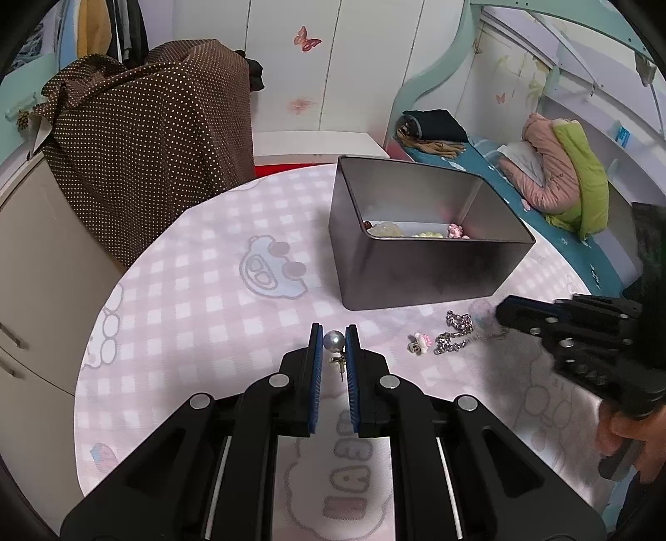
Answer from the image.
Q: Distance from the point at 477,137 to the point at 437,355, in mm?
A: About 1690 mm
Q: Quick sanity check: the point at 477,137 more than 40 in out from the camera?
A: Yes
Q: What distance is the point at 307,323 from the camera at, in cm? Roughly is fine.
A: About 16 cm
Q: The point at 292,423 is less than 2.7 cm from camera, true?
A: No
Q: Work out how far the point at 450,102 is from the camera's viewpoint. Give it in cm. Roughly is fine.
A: About 113 cm
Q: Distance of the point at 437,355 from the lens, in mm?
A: About 158 mm
